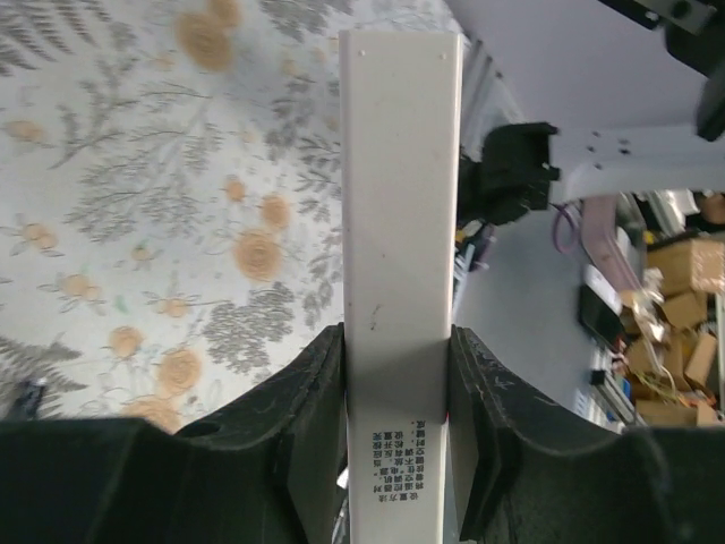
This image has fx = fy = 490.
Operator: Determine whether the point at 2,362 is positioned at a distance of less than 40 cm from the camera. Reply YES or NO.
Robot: YES
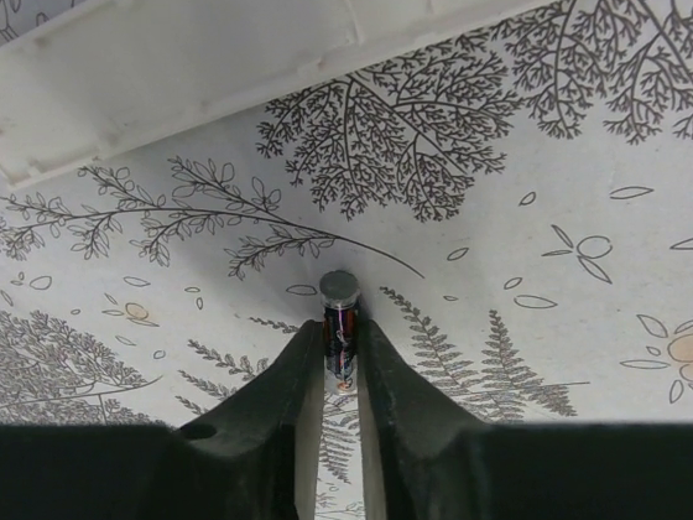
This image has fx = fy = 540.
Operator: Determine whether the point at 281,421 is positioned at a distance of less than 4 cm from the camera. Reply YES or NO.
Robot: NO
